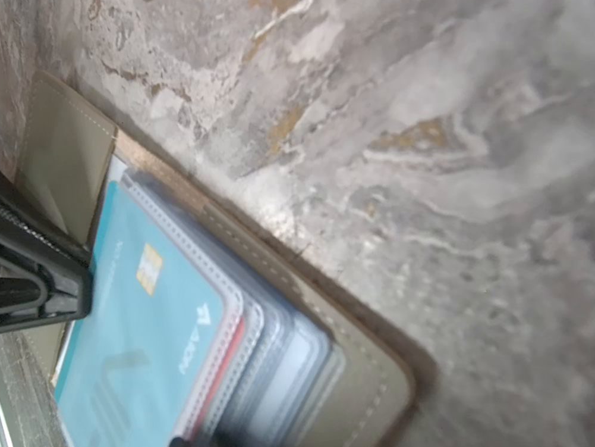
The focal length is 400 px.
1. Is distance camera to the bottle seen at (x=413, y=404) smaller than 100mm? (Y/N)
Bottle not found.
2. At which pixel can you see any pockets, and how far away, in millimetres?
(x=275, y=336), 84mm
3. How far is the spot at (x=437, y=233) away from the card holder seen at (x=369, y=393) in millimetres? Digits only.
30
